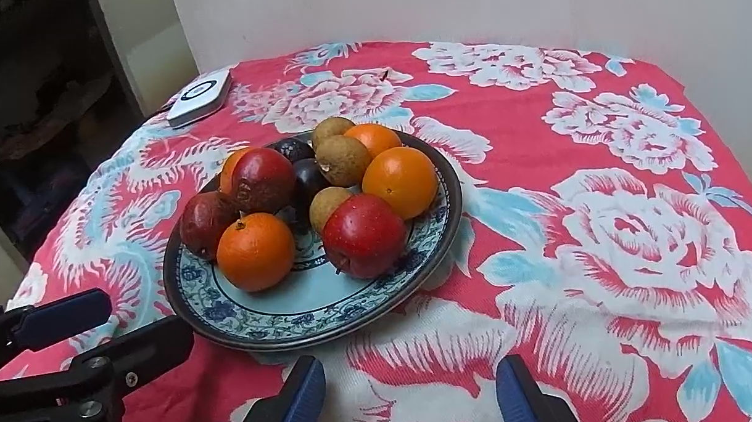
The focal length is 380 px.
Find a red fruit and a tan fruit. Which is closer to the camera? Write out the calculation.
Red fruit: at (365, 236), depth ≈ 13.5 cm
Tan fruit: at (327, 200), depth ≈ 15.9 cm
Comparison: 13.5 < 15.9
Answer: red fruit
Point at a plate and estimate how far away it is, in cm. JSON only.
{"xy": [313, 306], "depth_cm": 14.6}
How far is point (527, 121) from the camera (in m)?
0.231
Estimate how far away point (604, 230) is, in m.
0.161
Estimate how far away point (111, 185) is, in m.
0.253
